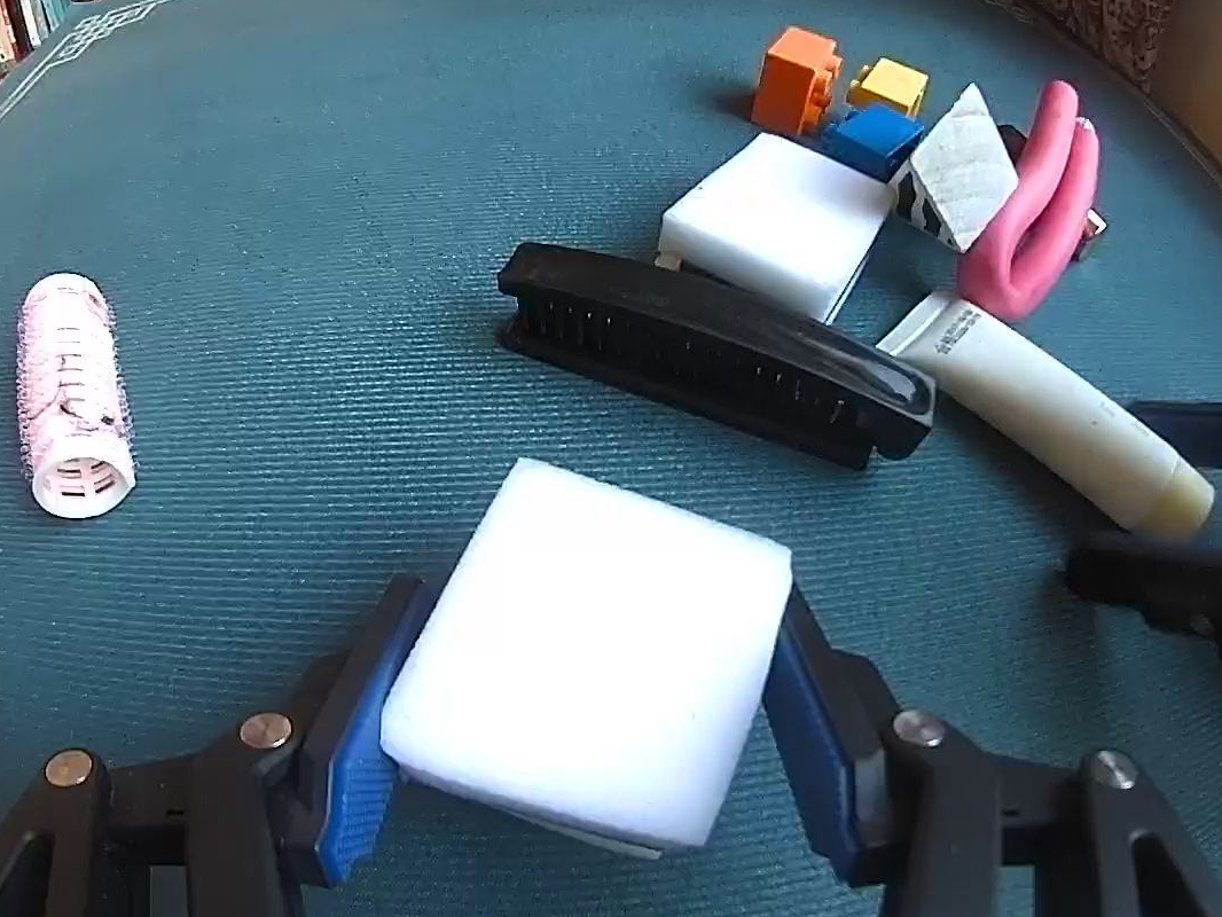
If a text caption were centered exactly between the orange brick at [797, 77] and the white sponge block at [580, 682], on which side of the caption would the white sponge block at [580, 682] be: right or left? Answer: left
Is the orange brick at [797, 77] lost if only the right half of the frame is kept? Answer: no
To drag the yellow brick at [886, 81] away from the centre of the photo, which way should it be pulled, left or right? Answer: right
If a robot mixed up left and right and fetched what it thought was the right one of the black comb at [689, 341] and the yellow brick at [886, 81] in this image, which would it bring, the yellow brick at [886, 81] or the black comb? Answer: the black comb
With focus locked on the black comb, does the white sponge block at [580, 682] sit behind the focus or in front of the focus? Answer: in front of the focus
